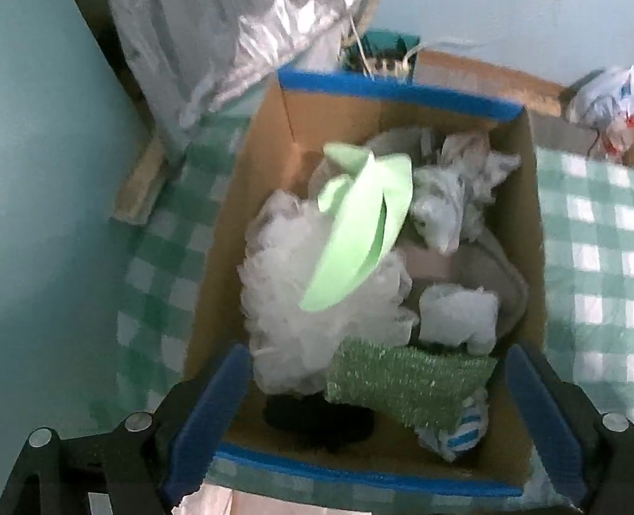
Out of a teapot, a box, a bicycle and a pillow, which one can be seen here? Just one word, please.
Box
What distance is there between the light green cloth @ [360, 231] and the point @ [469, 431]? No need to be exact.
0.17 metres.
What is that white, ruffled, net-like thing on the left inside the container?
A mesh bath pouf
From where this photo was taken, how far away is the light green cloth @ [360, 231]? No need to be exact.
0.21 metres.
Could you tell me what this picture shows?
A gripper is held over an open cardboard box with blue tape on its edges, containing a white mesh pouf, a light green piece of material, crumpled plastic bags and other soft items.
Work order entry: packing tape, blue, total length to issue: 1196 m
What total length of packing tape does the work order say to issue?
1196 m
